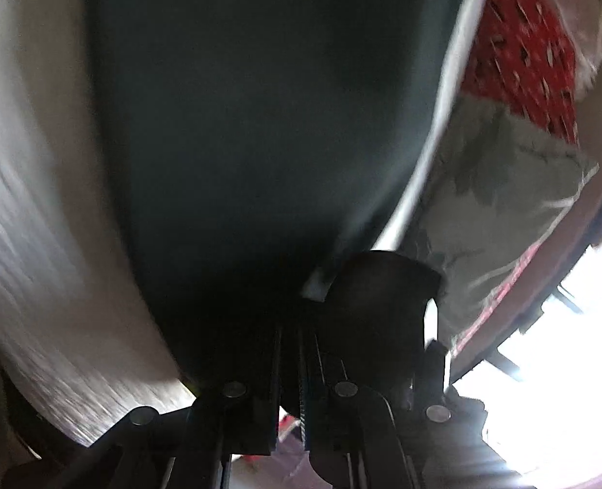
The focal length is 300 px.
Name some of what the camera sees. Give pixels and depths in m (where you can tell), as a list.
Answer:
- black pants (254,104)
- grey floral pillow (506,195): 0.397 m
- red patterned bag (526,56)

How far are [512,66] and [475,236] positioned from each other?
0.323 metres

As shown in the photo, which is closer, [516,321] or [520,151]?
[520,151]

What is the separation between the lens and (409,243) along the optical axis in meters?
0.576

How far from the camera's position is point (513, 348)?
3.425ft

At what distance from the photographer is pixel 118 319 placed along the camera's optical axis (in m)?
0.098

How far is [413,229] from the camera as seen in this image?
0.558 m

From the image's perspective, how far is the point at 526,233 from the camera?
1.316 ft

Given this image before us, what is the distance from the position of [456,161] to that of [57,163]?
514mm

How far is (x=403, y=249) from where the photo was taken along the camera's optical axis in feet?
1.940

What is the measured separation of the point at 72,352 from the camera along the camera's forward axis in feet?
0.276

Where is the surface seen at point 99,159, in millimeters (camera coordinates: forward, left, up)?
(65, 53, 23)

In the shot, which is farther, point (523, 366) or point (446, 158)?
point (523, 366)

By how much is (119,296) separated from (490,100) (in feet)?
1.774

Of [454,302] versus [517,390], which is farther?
[517,390]

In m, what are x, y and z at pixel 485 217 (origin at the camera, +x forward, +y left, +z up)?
(0.439, -0.313, 0.047)

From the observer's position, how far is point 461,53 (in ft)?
0.961

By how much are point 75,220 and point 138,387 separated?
0.347 feet
